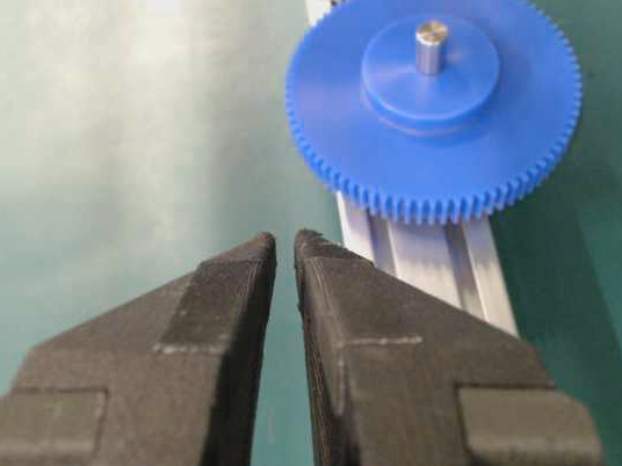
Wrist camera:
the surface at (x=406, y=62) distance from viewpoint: 30.3 cm
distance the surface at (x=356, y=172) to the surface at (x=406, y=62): 5.1 cm
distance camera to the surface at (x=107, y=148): 37.3 cm
